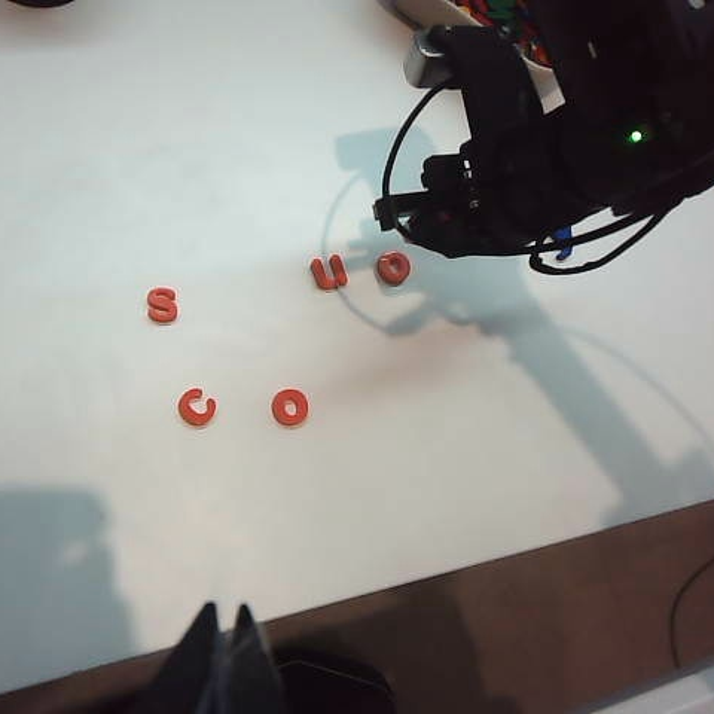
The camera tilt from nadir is 25°.
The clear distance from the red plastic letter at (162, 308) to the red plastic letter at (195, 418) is 48 millimeters.
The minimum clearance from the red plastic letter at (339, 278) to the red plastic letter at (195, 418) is 116 millimeters.
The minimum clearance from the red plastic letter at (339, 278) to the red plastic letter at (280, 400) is 80 millimeters.
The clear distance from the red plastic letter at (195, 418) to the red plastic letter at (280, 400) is 40 millimeters.
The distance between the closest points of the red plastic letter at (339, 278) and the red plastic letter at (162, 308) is 100 millimeters.
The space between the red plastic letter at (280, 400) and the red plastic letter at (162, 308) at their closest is 86 millimeters.
